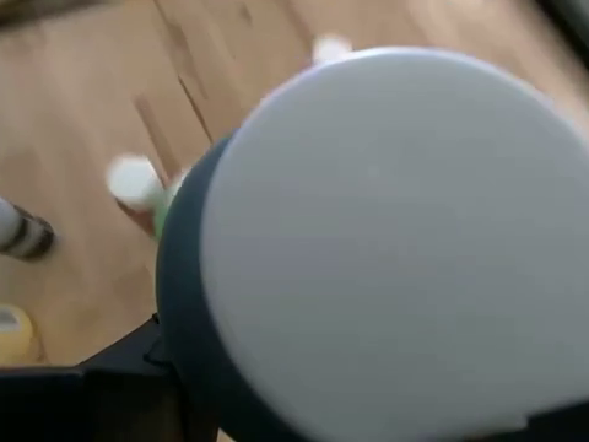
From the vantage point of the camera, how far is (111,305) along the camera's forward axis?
0.961ft

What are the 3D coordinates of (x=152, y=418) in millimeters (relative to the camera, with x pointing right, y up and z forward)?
(-18, -25, 49)

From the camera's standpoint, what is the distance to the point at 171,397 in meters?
0.055

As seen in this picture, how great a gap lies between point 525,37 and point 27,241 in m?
0.474

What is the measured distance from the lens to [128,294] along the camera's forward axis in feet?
0.972

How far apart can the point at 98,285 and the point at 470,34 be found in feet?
1.336

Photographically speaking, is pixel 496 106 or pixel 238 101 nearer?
pixel 496 106

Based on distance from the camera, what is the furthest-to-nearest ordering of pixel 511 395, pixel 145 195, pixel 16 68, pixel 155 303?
pixel 16 68 → pixel 155 303 → pixel 145 195 → pixel 511 395

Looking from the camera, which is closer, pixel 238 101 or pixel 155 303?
pixel 155 303

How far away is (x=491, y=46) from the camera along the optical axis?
1.291 feet

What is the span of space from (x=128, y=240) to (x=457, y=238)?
29.5cm

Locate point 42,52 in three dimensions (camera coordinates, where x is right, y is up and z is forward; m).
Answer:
(-0.222, 0.148, 0.337)

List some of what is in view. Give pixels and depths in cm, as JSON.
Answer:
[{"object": "dark teal white-capped bottle", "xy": [403, 233], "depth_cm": 5.3}]

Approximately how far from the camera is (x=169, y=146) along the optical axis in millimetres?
329

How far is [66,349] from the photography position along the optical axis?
281mm

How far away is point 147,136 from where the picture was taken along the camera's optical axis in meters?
0.329

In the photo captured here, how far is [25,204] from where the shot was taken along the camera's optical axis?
11.92 inches

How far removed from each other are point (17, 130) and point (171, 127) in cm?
12.5
